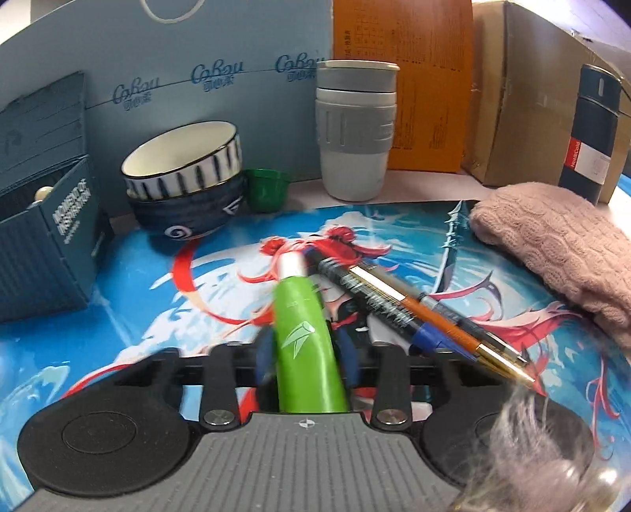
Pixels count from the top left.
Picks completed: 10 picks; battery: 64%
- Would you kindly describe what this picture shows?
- A black and grey gripper is in front of a bright green tube and some pens on a colourful illustrated mat, with bowls, a cup, boxes and a pink knitted item around them.
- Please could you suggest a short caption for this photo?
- A gripper faces a cluttered tabletop of everyday items.
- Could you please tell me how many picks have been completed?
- 10 picks have been completed.
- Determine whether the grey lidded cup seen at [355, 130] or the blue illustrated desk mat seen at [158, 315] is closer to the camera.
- the blue illustrated desk mat
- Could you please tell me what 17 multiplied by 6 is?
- 17 multiplied by 6 is 102.
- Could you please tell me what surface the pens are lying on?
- A colourful illustrated mat
